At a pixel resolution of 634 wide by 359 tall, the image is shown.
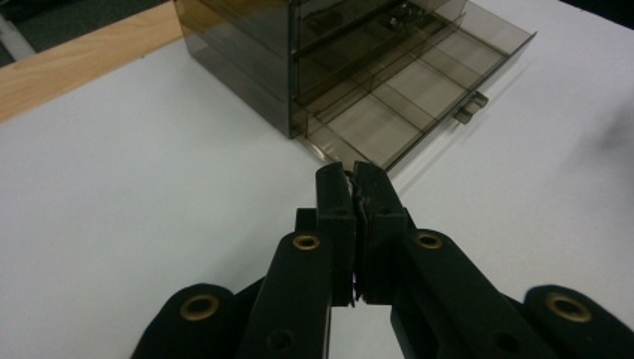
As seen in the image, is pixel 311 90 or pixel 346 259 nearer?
pixel 346 259

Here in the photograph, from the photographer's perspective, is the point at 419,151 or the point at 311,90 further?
the point at 419,151

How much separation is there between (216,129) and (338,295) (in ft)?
0.626

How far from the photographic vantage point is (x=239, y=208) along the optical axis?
0.680ft

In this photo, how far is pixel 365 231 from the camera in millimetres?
80

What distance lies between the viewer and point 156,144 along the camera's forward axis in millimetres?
231

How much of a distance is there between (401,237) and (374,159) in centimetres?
16.2

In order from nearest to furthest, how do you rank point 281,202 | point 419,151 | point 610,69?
1. point 281,202
2. point 419,151
3. point 610,69

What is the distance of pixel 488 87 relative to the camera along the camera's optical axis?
27.8 cm

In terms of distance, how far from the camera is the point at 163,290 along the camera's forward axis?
17.7 centimetres

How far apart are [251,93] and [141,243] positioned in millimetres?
125

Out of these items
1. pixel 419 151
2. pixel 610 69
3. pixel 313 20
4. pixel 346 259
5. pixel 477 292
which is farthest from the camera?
pixel 610 69

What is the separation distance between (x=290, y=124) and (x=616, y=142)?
261mm

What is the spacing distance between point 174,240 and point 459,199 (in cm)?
18.7

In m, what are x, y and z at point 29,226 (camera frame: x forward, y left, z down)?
(0.192, 0.171, 0.029)

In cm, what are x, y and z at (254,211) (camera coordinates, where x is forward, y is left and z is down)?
(20.7, 3.9, 2.1)

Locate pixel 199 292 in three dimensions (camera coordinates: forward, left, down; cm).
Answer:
(6.2, 2.2, 2.2)

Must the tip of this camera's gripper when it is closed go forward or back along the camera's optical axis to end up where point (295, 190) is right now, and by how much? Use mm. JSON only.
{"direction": "forward", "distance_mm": 104}

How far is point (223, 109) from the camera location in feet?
0.827

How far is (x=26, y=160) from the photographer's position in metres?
0.217

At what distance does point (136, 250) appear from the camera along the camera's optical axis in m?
0.188

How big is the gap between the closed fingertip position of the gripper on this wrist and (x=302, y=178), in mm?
112

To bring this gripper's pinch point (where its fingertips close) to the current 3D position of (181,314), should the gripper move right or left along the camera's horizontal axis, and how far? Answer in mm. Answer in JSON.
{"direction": "left", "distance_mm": 34}

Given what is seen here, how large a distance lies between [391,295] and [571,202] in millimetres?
216

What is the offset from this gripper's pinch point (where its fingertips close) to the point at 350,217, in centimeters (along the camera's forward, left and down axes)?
(-3.4, 0.2, 0.3)

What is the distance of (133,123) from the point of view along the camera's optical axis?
0.785 ft

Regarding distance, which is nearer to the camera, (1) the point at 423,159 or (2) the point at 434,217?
(2) the point at 434,217
